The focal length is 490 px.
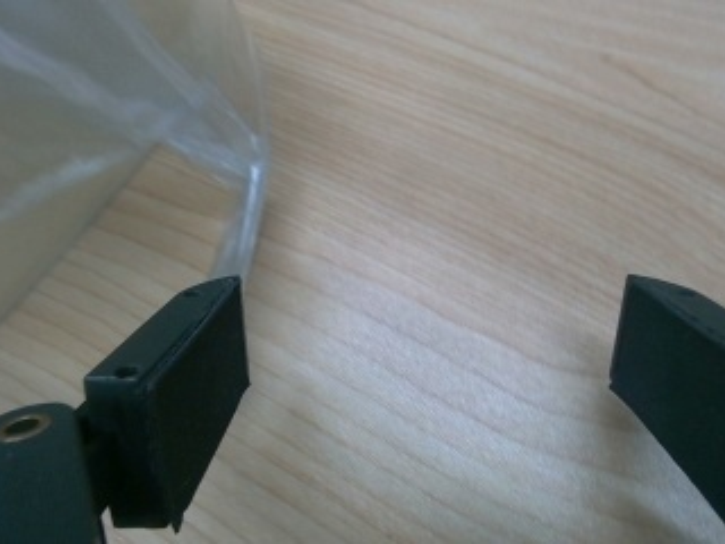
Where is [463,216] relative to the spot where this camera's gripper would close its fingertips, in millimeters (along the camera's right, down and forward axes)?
(12, -21, 20)

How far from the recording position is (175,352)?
0.232ft

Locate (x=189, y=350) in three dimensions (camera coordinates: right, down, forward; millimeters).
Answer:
(-25, 12, 74)

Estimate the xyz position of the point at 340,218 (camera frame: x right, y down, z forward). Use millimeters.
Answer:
(-6, -15, 138)

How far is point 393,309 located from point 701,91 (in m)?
0.11

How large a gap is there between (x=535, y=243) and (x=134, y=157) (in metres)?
0.12

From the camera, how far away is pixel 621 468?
0.326 feet

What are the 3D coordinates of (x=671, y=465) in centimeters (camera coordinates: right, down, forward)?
(6.4, 4.0, 9.8)

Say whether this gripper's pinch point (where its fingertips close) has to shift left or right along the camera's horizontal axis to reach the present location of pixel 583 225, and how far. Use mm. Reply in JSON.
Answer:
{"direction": "right", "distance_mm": 42}

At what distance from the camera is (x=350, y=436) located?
112mm

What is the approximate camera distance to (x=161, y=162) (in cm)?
15.8

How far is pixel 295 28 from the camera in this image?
0.18 meters

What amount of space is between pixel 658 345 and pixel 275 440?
0.08m

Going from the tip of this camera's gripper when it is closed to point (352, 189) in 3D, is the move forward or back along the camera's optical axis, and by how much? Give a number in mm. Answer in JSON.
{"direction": "forward", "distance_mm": 30}

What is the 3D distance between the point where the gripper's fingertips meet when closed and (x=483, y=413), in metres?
0.03

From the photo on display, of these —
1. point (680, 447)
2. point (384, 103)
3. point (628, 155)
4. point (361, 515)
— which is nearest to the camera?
point (680, 447)

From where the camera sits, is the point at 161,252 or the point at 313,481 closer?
the point at 313,481

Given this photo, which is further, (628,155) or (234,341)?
(628,155)

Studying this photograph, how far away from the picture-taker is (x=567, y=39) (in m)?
0.15

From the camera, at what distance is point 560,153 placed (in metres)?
0.14

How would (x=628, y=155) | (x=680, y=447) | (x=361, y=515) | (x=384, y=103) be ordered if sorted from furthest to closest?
(x=384, y=103)
(x=628, y=155)
(x=361, y=515)
(x=680, y=447)

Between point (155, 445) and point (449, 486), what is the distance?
64 mm

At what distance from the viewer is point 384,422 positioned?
112mm

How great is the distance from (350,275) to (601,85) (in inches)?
3.73

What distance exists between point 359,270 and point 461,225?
3.0 centimetres

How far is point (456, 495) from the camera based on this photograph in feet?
0.34

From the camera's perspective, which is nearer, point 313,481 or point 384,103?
point 313,481
